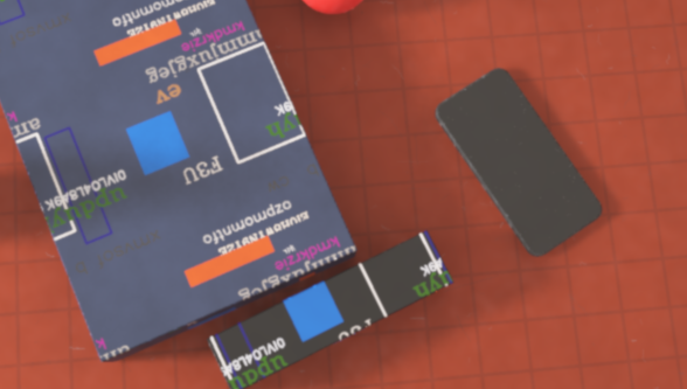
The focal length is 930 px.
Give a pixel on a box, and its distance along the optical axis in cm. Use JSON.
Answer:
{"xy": [154, 129], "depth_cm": 71.8}

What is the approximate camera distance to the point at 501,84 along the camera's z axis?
77.7 centimetres

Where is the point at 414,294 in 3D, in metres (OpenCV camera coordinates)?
(0.054, 0.077, 0.714)

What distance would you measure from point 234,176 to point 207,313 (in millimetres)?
105

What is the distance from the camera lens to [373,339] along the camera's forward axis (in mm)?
746

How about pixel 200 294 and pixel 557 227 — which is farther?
pixel 557 227

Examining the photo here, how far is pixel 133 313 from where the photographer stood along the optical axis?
69.4 centimetres

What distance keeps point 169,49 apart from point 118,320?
0.211 metres

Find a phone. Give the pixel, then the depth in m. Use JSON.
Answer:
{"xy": [518, 161], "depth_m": 0.766}

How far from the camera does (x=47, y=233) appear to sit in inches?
29.67

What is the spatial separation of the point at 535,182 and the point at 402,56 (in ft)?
0.506

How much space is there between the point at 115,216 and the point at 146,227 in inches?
0.98

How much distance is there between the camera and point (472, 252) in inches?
29.93

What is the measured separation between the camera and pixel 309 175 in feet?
2.345

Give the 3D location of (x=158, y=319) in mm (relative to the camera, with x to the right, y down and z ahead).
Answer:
(-136, 92, 693)

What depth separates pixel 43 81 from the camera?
2.368 feet

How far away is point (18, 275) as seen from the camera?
2.451 feet
